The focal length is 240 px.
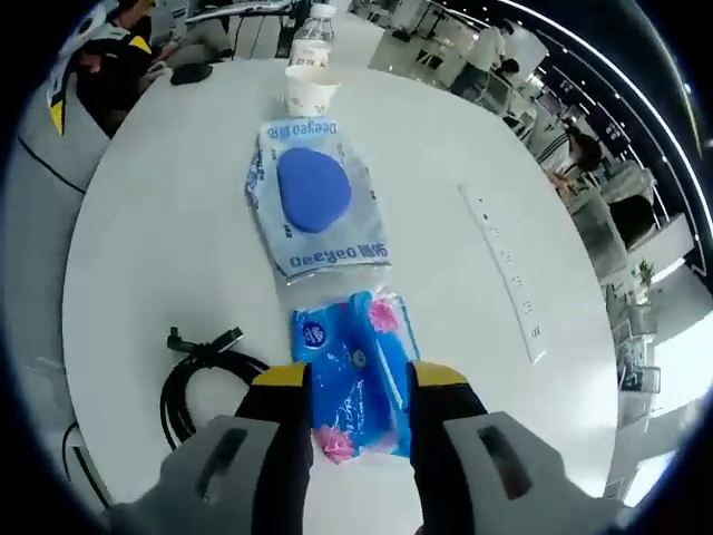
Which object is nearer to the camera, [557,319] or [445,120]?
[557,319]

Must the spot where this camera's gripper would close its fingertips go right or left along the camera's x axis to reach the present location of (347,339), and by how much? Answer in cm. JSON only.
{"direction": "left", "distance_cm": 2.1}

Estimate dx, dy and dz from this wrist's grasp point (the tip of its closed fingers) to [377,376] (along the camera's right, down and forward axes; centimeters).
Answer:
(0.1, 2.4, 2.3)

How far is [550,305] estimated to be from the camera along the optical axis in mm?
304

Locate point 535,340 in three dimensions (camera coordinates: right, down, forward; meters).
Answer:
(0.254, 0.112, 0.258)

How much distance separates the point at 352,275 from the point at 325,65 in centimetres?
28.3

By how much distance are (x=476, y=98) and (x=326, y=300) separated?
332.9 cm

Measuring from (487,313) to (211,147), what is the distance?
0.392m

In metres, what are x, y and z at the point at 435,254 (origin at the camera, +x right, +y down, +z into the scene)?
(0.085, -0.009, 0.257)

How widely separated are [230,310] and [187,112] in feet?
1.082

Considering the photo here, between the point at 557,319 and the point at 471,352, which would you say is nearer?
the point at 471,352

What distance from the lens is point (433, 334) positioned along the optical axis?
0.214m

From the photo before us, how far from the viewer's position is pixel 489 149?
1.541 feet

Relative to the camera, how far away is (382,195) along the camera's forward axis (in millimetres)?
270

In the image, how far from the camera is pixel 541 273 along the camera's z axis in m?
0.328

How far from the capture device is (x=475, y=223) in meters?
0.310

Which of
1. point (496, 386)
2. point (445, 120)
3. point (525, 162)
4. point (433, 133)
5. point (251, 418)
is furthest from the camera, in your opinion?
point (525, 162)

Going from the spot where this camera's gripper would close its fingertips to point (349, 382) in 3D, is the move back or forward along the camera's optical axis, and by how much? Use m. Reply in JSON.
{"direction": "forward", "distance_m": 0.031}

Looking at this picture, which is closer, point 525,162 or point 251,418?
point 251,418

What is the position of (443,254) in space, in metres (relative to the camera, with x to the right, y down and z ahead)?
(0.097, -0.010, 0.261)

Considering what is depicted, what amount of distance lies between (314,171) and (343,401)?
0.219m

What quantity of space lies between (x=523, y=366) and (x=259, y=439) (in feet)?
1.031

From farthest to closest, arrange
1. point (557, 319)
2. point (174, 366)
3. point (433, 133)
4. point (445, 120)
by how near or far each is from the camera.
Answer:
point (445, 120) > point (433, 133) > point (557, 319) > point (174, 366)

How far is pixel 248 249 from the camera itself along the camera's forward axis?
19.3 cm

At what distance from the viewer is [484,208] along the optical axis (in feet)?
1.095

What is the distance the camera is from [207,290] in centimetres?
16.5

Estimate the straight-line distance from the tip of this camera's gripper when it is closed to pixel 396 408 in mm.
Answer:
49
